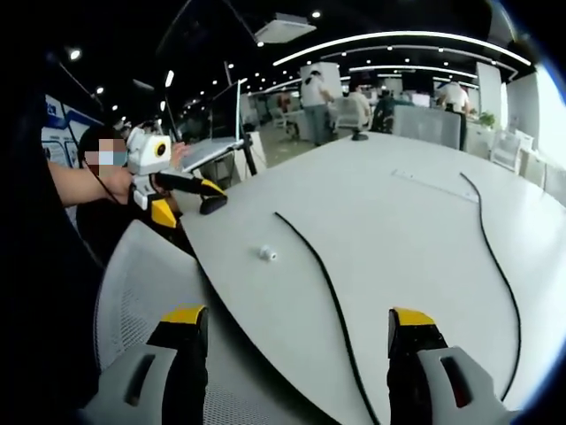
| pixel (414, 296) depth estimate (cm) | 21 |
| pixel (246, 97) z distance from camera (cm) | 449 |
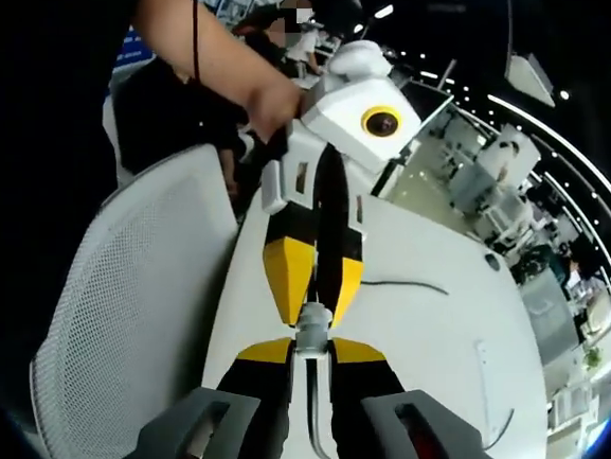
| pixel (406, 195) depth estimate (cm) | 258 |
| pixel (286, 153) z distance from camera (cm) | 14 |
